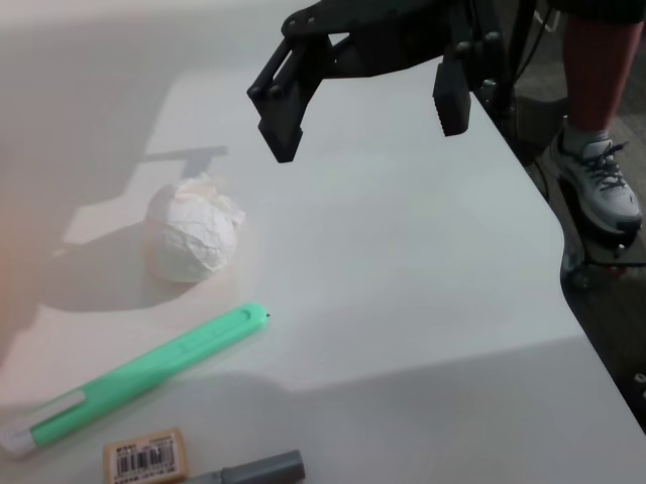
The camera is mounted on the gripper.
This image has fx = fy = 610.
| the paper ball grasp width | 1.9 in |
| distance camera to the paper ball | 12.1 in |
